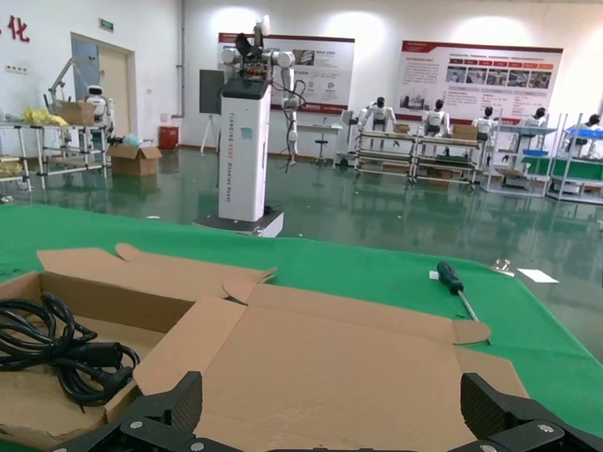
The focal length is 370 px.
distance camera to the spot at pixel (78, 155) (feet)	16.4
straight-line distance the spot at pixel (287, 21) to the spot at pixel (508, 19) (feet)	12.0
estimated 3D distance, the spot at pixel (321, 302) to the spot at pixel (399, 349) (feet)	0.4
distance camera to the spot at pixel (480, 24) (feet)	19.8
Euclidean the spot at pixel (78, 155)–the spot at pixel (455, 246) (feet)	16.1
